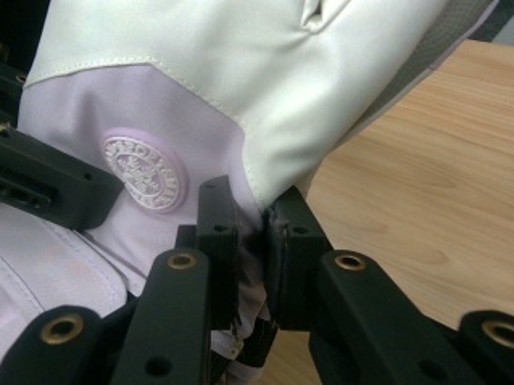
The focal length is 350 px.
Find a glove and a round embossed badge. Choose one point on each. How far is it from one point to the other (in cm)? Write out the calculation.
Glove: pixel (186, 91), depth ≈ 8.8 cm
Round embossed badge: pixel (144, 163), depth ≈ 9.8 cm
Difference across the image ≈ 2.1 cm
Depth difference = 9.8 − 8.8 = 1.0 cm
Total distance = √(difference across the image² + depth difference²) = √(2.1² + 1.0²) = 2.3 cm
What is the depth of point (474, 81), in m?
0.327
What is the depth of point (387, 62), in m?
0.074
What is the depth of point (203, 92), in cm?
8.8
